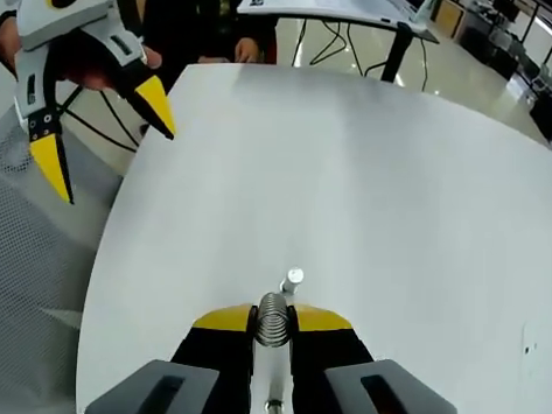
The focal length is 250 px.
Please estimate how far the spot at pixel (440, 113) lies from the spring at (273, 318).
(A) 46.9 centimeters (B) 217.2 centimeters (C) 100.9 centimeters (D) 467.6 centimeters
A

Tell me the distance from the camera to the spring at (273, 318).
(A) 10.7 centimeters (B) 26.6 centimeters (C) 16.9 centimeters (D) 6.8 centimeters
A

Which is more close to camera, the spot at pixel (440, 113) or the spot at pixel (381, 317)?
(A) the spot at pixel (381, 317) (B) the spot at pixel (440, 113)
A

How much distance separates the camera from the spot at pixel (442, 324)?
(A) 42.6 centimeters (B) 20.1 centimeters
B

Which is closer to the camera if you compare the spot at pixel (376, 204) and the spot at pixel (369, 43)?
(A) the spot at pixel (376, 204) (B) the spot at pixel (369, 43)
A

Depth estimate for the spot at pixel (60, 182), please.
(A) 6.4 centimeters (B) 18.1 centimeters (C) 10.8 centimeters
C

Give the depth of the spot at pixel (204, 76) relative to the camera.
(A) 37.4 centimeters (B) 18.0 centimeters
A

Can you estimate how far the spot at pixel (442, 324) is from the spot at pixel (376, 204)?
(A) 1.6 centimeters (B) 16.1 centimeters (C) 3.4 centimeters (D) 7.4 centimeters
B

